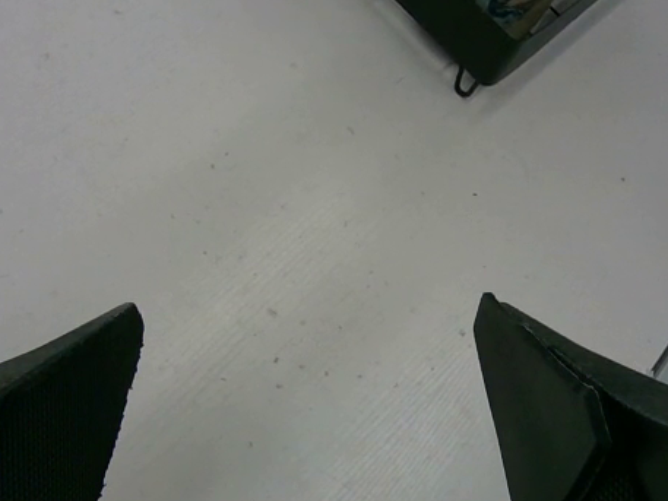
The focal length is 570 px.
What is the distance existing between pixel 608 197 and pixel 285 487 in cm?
31.6

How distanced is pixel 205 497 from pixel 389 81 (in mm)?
309

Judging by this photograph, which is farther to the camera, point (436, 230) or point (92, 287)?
point (436, 230)

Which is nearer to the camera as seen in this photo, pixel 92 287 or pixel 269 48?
pixel 92 287

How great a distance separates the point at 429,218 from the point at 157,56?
221 mm

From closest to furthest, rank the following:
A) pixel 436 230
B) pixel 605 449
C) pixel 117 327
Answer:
pixel 605 449 → pixel 117 327 → pixel 436 230

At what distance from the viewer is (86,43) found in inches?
15.35

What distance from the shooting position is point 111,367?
126 mm

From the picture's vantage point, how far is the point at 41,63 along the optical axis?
0.379 metres

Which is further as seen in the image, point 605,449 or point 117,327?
point 117,327

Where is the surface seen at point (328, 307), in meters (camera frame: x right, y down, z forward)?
(-0.004, 0.036, 0.363)

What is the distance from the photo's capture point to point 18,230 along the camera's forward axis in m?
0.342

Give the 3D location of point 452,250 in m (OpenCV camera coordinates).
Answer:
(0.082, 0.000, 0.393)

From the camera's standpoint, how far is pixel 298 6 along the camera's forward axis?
0.434 metres

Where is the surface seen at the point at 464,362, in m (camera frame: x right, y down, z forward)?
(0.084, 0.073, 0.369)

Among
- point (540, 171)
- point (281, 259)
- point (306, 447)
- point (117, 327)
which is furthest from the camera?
point (540, 171)

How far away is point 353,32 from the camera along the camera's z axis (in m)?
0.436

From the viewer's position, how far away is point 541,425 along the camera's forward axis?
0.105 metres

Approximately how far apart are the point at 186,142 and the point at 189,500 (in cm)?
22.1

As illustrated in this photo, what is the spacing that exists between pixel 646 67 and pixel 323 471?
1.402ft

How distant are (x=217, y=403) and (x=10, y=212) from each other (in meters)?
0.170

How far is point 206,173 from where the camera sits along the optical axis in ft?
1.235

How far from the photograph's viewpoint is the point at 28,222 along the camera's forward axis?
0.344 metres
